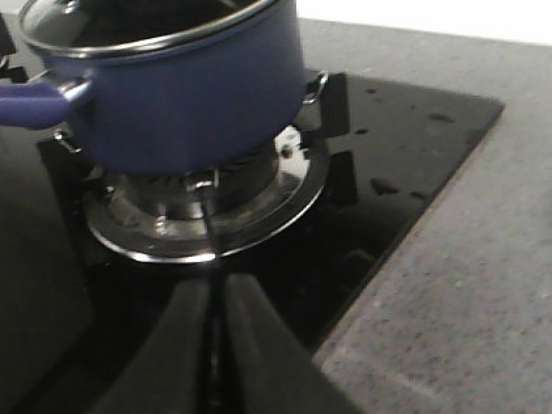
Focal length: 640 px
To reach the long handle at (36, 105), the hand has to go left.
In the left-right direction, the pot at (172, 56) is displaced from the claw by 2.1 cm to the left.
